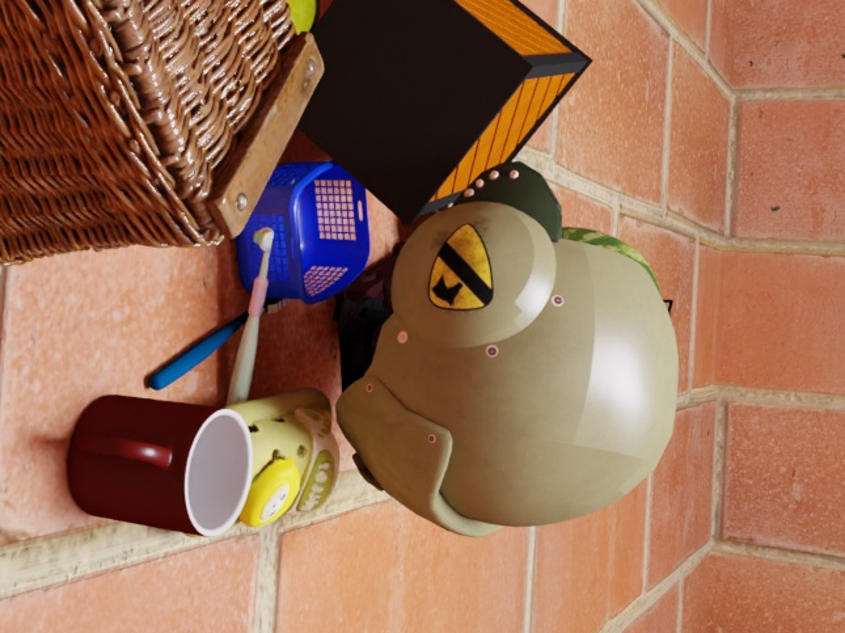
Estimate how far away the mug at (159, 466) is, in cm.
69.1
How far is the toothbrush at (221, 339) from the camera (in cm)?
82.5
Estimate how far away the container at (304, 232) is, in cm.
87.1
